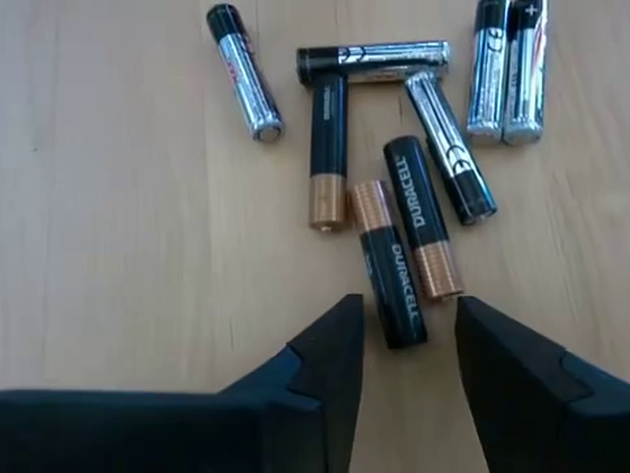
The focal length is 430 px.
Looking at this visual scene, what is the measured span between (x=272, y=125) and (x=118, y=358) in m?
0.071

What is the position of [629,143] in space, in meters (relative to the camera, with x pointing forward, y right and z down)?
(0.104, 0.083, -0.025)

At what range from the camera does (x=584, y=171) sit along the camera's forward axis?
104mm

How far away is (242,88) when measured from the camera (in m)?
0.117

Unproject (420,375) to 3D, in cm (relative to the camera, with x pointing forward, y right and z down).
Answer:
(9.8, 2.5, 3.3)

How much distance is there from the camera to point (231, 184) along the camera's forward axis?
11.8 cm

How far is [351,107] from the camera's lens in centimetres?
11.8

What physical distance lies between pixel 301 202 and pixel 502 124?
0.185ft

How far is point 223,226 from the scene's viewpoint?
11.6 centimetres

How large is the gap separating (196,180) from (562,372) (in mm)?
98

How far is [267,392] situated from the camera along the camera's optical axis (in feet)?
0.202

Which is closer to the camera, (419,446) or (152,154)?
(419,446)

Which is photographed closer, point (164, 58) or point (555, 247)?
point (555, 247)

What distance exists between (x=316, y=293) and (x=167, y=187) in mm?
51

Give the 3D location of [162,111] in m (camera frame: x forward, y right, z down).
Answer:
(0.127, -0.043, -0.036)

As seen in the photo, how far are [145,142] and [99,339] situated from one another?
0.054 m

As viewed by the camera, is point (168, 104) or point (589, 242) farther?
point (168, 104)

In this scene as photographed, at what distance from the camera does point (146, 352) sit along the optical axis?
0.110 meters

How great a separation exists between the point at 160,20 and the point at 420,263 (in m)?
0.108

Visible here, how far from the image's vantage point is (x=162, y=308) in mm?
112

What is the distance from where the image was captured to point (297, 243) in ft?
0.365
